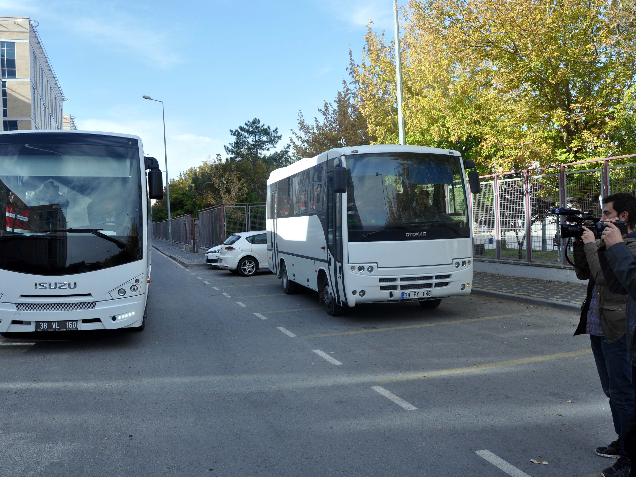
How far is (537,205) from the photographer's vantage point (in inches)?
556

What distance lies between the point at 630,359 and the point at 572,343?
4.92 m

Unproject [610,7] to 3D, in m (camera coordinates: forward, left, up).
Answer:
(14.15, -7.33, 5.79)

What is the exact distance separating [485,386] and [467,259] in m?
4.31

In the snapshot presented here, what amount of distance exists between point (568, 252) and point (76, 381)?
33.8 feet

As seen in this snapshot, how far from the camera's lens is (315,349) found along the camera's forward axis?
7545mm

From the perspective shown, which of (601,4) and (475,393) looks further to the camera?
(601,4)

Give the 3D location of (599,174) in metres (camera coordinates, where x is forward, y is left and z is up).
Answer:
(12.13, -6.05, 1.38)

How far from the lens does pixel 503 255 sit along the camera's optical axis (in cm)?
1524

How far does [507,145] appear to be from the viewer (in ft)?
54.9

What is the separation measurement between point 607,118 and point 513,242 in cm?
428

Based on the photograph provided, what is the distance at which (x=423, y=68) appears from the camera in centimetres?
2280

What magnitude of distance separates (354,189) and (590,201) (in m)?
6.34

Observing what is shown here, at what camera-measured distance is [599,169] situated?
12125 mm

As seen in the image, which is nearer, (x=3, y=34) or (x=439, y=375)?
(x=439, y=375)

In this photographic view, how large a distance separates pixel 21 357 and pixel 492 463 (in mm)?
6141

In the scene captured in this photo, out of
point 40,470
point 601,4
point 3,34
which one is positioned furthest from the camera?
point 3,34

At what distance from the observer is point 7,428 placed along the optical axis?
4632 millimetres

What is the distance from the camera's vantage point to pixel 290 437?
4.36 metres

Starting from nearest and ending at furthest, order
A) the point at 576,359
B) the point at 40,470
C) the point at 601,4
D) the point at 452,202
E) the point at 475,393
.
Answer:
the point at 40,470, the point at 475,393, the point at 576,359, the point at 452,202, the point at 601,4

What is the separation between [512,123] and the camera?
16524 millimetres

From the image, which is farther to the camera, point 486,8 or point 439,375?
point 486,8

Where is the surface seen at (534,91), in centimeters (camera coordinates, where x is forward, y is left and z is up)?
(1626, -626, 426)
